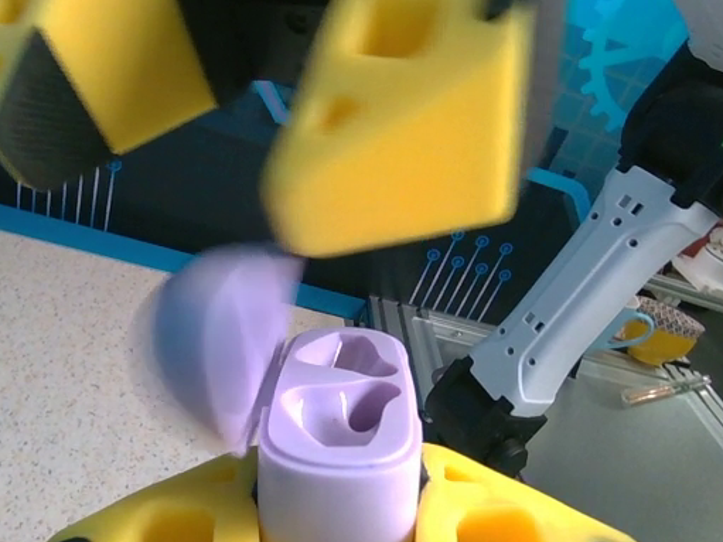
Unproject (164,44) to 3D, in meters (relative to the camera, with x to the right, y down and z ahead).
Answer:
(-0.044, -0.050, 0.121)

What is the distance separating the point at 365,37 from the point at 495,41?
0.73 inches

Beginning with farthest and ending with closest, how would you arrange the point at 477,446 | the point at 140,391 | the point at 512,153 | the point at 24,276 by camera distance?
the point at 24,276
the point at 140,391
the point at 477,446
the point at 512,153

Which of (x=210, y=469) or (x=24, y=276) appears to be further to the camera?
(x=24, y=276)

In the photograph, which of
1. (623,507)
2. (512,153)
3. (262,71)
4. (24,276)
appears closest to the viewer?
(512,153)

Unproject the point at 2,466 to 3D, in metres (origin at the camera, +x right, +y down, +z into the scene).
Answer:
(-0.274, 0.149, 0.399)

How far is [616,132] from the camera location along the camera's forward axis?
684 millimetres

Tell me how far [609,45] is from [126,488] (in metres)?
0.660

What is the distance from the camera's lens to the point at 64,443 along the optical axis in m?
0.432

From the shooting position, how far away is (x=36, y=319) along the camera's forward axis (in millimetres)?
530

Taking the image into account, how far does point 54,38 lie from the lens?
0.309 ft

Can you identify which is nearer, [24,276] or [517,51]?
[517,51]

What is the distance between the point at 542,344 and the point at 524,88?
1.201ft

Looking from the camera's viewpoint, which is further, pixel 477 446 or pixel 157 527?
pixel 477 446

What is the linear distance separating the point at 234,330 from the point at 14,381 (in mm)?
495

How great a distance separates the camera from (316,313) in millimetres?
705

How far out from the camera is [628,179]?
0.385m

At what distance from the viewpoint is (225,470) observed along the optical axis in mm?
78

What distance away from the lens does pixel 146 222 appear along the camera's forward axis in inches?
27.73

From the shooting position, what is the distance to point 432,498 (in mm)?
71

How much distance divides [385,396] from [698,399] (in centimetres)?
96.2

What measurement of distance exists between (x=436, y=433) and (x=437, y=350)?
233mm

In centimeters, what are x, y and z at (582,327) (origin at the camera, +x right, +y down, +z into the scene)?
(15.9, 4.1, 40.7)
